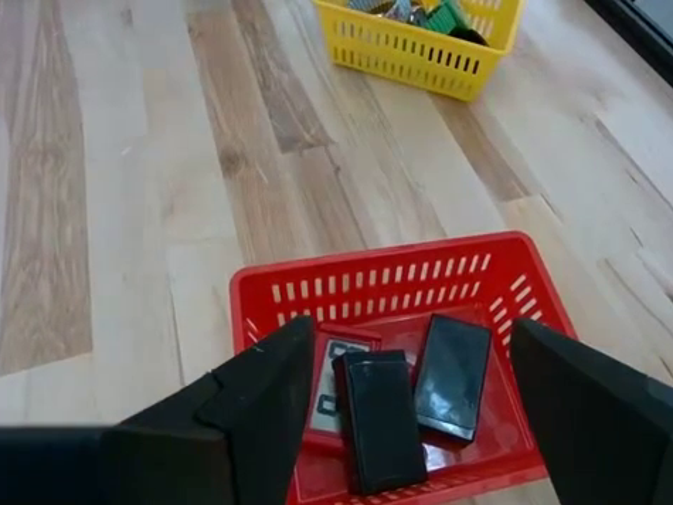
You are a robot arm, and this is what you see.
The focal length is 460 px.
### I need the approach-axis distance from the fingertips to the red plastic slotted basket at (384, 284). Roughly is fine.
13 cm ahead.

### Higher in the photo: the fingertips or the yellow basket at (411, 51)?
The yellow basket at (411, 51) is higher in the photo.

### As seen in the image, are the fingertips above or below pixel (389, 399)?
The fingertips appear above pixel (389, 399) in the image.

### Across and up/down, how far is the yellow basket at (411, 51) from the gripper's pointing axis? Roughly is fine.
The gripper should go 2 cm right and 8 cm up.

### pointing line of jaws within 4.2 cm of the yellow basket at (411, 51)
No

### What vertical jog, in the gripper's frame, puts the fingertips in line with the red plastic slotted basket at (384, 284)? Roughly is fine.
Go 4 cm down.

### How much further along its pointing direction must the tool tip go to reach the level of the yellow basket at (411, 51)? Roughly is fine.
It's 29 cm.

